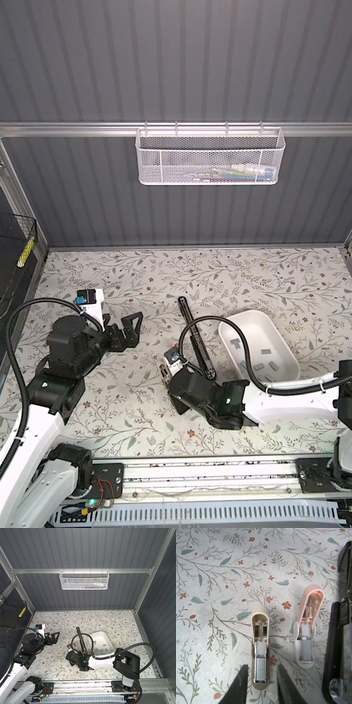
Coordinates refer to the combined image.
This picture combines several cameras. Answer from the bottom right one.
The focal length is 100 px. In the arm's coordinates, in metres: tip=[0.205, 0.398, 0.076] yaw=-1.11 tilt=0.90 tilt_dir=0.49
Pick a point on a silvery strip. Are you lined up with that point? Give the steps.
Silvery strip: at (261, 670)
Spot straight below the gripper: (262, 667)
Offset right in the image ≈ -0.003 m
Offset up in the image ≈ -0.004 m
Image right, in the arm's axes = (cos(yaw), sin(yaw)) = (cos(-1.11), sin(-1.11)) = (0.445, -0.896)
Image up, in the arm's axes = (-sin(yaw), cos(yaw)) = (0.896, 0.445)
Move = offset right * image right + offset up * image up = -0.003 * (0.445, -0.896) + (-0.004) * (0.896, 0.445) = (-0.005, 0.001) m
New position = tip + move = (0.205, 0.398) + (-0.005, 0.001) = (0.200, 0.399) m
Length of the move = sqrt((-0.005)^2 + 0.001^2) = 0.005 m
Lined up (within 0.02 m)? 0.005 < 0.02, so yes
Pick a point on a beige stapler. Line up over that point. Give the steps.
Beige stapler: at (260, 650)
Spot straight below the gripper: (262, 667)
Offset right in the image ≈ -0.004 m
Offset up in the image ≈ 0.022 m
Image right, in the arm's axes = (cos(yaw), sin(yaw)) = (cos(-1.11), sin(-1.11)) = (0.445, -0.896)
Image up, in the arm's axes = (-sin(yaw), cos(yaw)) = (0.896, 0.445)
Move = offset right * image right + offset up * image up = -0.004 * (0.445, -0.896) + 0.022 * (0.896, 0.445) = (0.018, 0.013) m
New position = tip + move = (0.205, 0.398) + (0.018, 0.013) = (0.223, 0.411) m
Length of the move = sqrt(0.018^2 + 0.013^2) = 0.022 m
Lined up already (within 0.02 m)? 0.022 >= 0.02, so no
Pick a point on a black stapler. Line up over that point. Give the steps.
Black stapler: at (340, 637)
Spot straight below the gripper: (262, 667)
Offset right in the image ≈ 0.121 m
Offset up in the image ≈ 0.037 m
Image right, in the arm's axes = (cos(yaw), sin(yaw)) = (cos(-1.11), sin(-1.11)) = (0.445, -0.896)
Image up, in the arm's axes = (-sin(yaw), cos(yaw)) = (0.896, 0.445)
Move = offset right * image right + offset up * image up = 0.121 * (0.445, -0.896) + 0.037 * (0.896, 0.445) = (0.087, -0.092) m
New position = tip + move = (0.205, 0.398) + (0.087, -0.092) = (0.292, 0.306) m
Length of the move = sqrt(0.087^2 + (-0.092)^2) = 0.127 m
Lined up already (within 0.02 m)? 0.127 >= 0.02, so no
